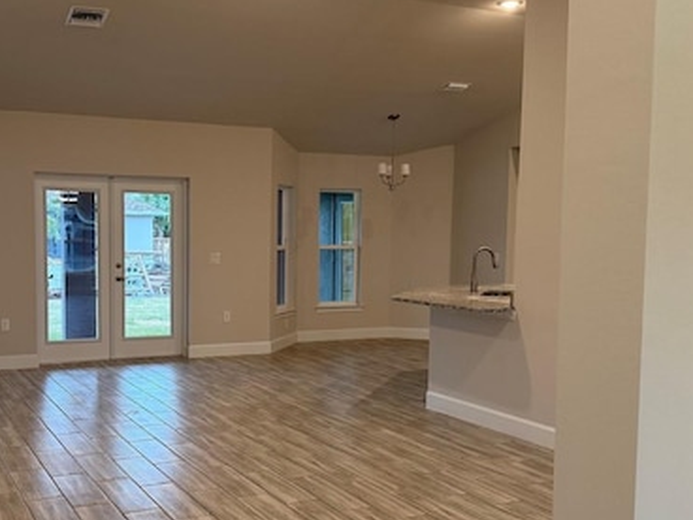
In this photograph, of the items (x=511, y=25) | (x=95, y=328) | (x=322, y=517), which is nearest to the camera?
(x=322, y=517)

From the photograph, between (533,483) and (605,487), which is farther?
(533,483)

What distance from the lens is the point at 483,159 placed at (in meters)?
9.45

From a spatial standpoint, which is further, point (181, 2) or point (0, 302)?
point (0, 302)

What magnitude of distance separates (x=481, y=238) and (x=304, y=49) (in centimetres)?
363

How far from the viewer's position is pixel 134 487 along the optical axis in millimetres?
3932

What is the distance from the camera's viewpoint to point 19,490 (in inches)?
150

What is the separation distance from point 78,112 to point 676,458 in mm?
6835

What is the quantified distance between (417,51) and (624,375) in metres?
5.58

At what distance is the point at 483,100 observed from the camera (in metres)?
8.61

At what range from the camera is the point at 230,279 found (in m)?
8.51

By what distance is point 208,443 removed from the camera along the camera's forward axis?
4864mm

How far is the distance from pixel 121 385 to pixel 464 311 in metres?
3.16

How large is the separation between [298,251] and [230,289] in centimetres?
145

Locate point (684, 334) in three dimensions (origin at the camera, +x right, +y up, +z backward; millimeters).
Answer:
(798, -180, -1932)

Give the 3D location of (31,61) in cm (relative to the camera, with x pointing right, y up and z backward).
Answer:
(-264, 166, -633)

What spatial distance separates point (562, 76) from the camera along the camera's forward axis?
477cm

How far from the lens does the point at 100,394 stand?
6301 mm

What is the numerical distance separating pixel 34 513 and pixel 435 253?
281 inches

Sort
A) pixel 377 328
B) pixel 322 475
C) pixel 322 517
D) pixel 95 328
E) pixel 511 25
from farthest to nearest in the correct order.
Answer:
pixel 377 328, pixel 95 328, pixel 511 25, pixel 322 475, pixel 322 517

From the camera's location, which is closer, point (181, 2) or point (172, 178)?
point (181, 2)

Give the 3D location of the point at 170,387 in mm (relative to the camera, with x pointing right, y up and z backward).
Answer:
(-1553, -1121, -6681)

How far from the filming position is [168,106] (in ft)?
25.1
